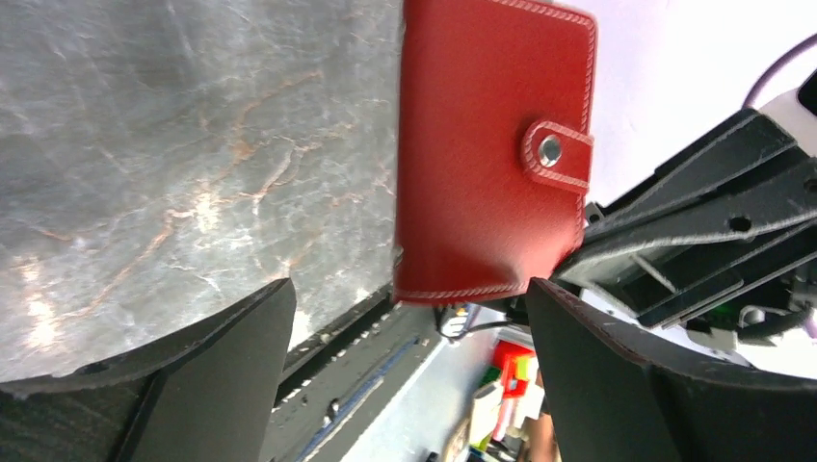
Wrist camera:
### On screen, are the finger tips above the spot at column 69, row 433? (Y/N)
Y

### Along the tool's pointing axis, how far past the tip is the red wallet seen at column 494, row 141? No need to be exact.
3 centimeters

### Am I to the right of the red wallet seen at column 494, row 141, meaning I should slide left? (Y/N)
N

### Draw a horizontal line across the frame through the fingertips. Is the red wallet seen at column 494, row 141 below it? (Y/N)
N

